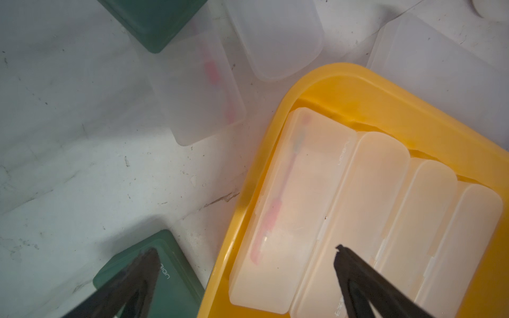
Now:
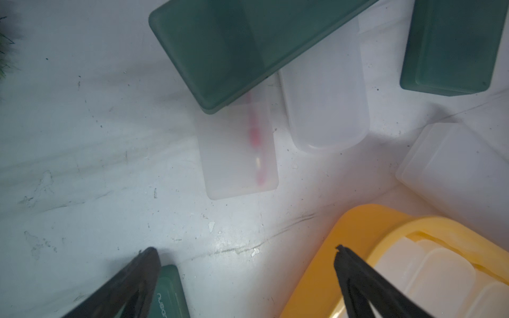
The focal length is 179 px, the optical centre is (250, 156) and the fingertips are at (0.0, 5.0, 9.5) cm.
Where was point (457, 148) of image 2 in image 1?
[409, 39]
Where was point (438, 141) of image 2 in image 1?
[392, 36]
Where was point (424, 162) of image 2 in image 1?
[382, 61]
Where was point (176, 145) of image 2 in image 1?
[135, 104]
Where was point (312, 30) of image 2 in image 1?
out of view
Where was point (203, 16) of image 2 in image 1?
out of view
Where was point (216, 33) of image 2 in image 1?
out of view
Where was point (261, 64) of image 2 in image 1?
out of view
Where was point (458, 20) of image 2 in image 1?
out of view
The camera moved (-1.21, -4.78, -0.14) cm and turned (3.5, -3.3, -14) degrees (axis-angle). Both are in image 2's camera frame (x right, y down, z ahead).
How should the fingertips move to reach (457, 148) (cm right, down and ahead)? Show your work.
In image 1: (409, 39)
Lens distortion: small, but non-square pixels can throw off triangulation
Depth ≈ 17.1 cm
Right of the camera = (x - centre x) * depth / focal length = (457 - 250) * 17.1 / 179 = 19.8 cm
Down from the camera = (y - centre y) * depth / focal length = (148 - 156) * 17.1 / 179 = -0.8 cm
From the fingertips = (right, down, depth) - fingertips = (19.8, -0.8, 17.1) - (0.0, 5.0, 9.5) = (19.8, -5.8, 7.6) cm
Between the fingers? no
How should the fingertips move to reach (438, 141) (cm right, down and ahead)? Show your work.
In image 1: (392, 36)
Lens distortion: small, but non-square pixels can throw off triangulation
Depth ≈ 17.2 cm
Right of the camera = (x - centre x) * depth / focal length = (438 - 250) * 17.2 / 179 = 18.1 cm
Down from the camera = (y - centre y) * depth / focal length = (141 - 156) * 17.2 / 179 = -1.4 cm
From the fingertips = (right, down, depth) - fingertips = (18.1, -1.4, 17.2) - (0.0, 5.0, 9.5) = (18.1, -6.4, 7.7) cm
Between the fingers? no
